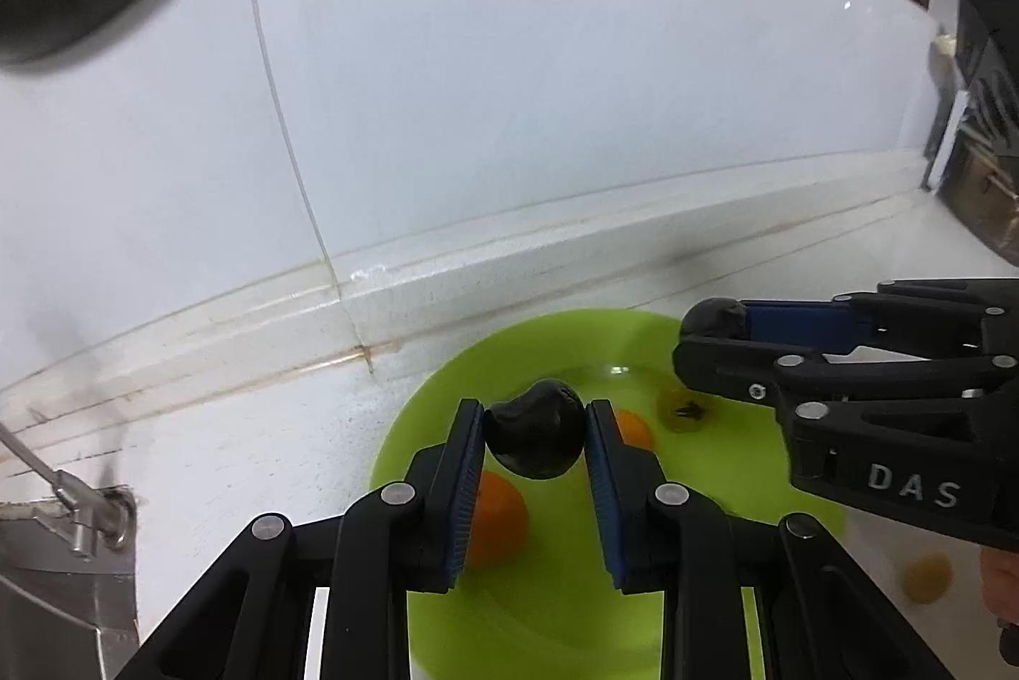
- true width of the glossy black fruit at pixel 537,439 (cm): 3
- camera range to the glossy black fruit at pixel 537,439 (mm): 103
